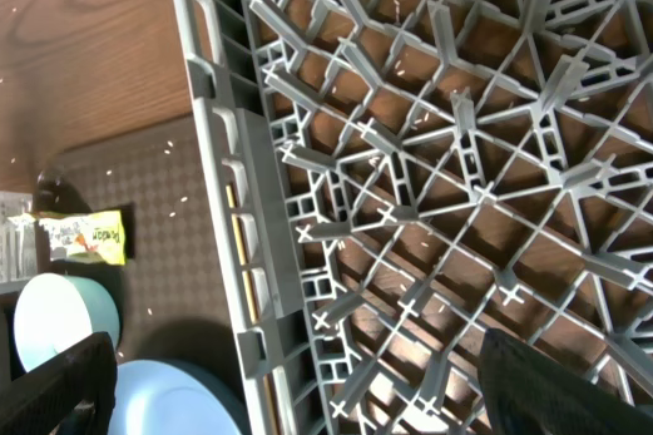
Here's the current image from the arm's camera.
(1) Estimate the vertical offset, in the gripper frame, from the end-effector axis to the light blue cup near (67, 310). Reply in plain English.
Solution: For the arm to point straight at the light blue cup near (67, 310), its up/down shift in the gripper's own frame is 8.1 in down.
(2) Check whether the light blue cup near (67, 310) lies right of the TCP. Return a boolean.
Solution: false
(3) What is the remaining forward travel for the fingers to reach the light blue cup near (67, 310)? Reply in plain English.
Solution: Depth-wise, along the approach, the light blue cup near (67, 310) lies in front of the fingers by 11.3 in.
